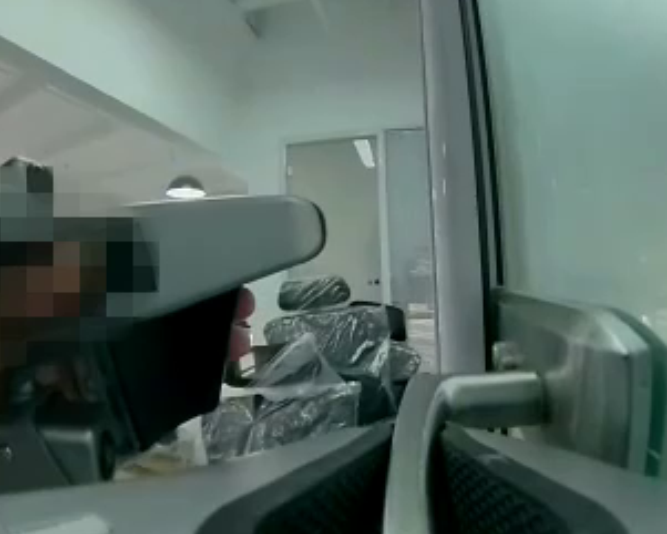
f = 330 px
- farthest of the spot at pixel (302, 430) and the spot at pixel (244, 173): spot at pixel (244, 173)
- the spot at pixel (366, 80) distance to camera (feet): 9.6
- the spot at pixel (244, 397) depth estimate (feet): 4.0
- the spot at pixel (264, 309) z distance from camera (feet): 10.5
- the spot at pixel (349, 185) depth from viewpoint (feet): 10.0
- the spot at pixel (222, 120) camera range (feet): 10.6
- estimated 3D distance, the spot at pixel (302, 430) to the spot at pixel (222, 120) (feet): 10.1
